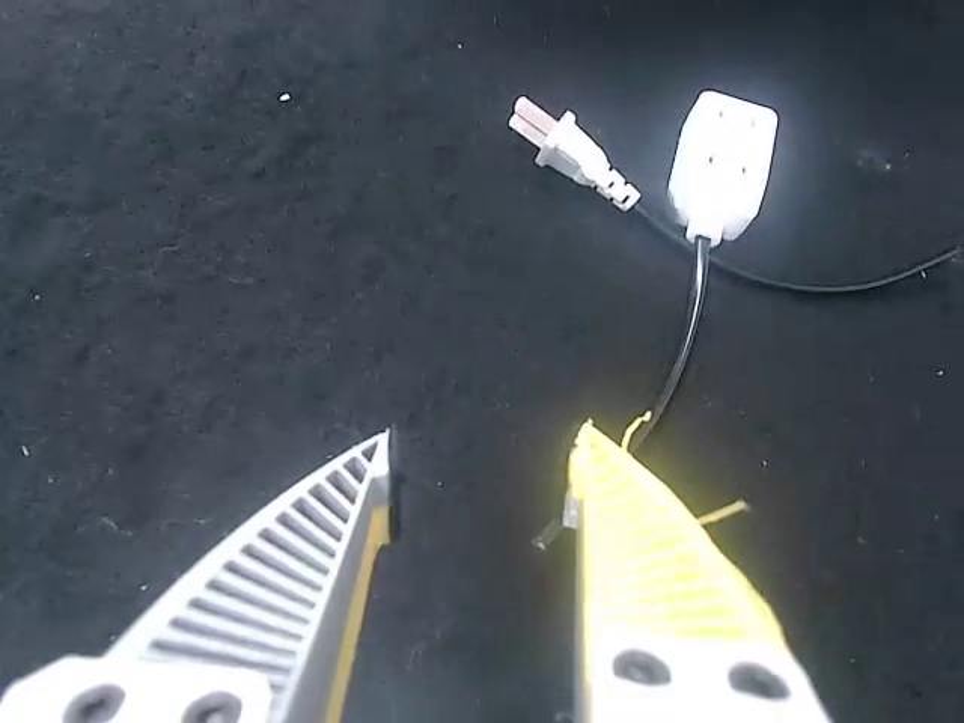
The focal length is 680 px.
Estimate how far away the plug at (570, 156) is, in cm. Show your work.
Real size ~ 1.7 cm
Edge pixels: (554, 170), (591, 139)
Size in pixels = sqrt((591 - 554)**2 + (170 - 139)**2) = 48 px
Depth = focal length * real size / size in pixels = 680 * 1.7 / 48 = 24.1 cm
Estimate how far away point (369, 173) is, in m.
0.254
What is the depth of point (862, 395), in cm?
23.4
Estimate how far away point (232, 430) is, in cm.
20.4
